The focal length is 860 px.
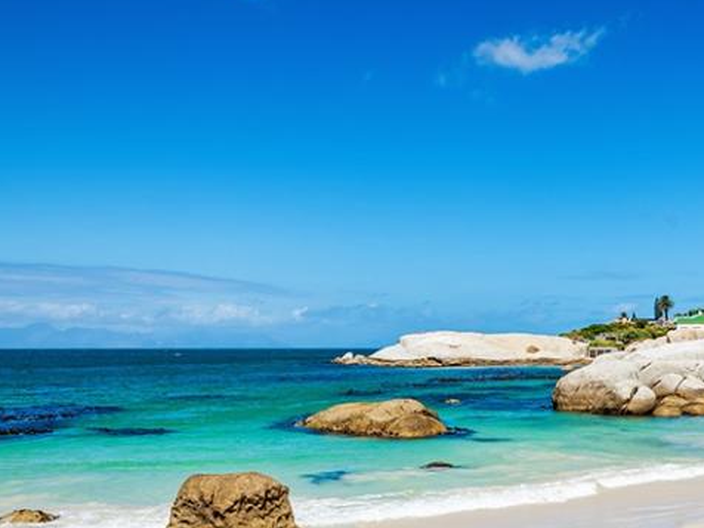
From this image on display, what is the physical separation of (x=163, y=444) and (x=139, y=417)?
12.1 metres

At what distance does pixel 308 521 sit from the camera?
760 inches

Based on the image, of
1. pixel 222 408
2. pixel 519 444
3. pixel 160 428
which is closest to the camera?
pixel 519 444

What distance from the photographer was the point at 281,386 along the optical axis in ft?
229

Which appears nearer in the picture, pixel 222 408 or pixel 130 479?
pixel 130 479

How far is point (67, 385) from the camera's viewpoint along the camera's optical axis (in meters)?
76.5

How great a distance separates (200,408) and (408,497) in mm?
30044

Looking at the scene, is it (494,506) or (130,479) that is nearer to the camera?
(494,506)

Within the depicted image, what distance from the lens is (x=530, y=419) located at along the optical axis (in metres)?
41.2

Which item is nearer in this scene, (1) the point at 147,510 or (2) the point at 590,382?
(1) the point at 147,510

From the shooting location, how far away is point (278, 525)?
17581mm

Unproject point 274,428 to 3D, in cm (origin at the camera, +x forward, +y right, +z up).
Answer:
(3896, -337, -734)

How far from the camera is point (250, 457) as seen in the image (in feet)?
97.5

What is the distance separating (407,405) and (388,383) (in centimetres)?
3636

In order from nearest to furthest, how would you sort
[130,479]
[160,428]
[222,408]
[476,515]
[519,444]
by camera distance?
[476,515]
[130,479]
[519,444]
[160,428]
[222,408]

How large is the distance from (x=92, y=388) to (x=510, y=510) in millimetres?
57751

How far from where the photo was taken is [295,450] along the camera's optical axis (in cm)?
3110

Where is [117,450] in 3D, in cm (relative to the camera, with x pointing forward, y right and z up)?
(3214, -826, -672)

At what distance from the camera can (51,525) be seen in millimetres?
19361

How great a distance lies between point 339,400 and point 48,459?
81.6 feet

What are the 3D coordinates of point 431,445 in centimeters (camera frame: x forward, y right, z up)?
(3182, 296, -681)

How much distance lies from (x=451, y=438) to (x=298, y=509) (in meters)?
14.4

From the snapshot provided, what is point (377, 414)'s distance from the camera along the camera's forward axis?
35.4 meters
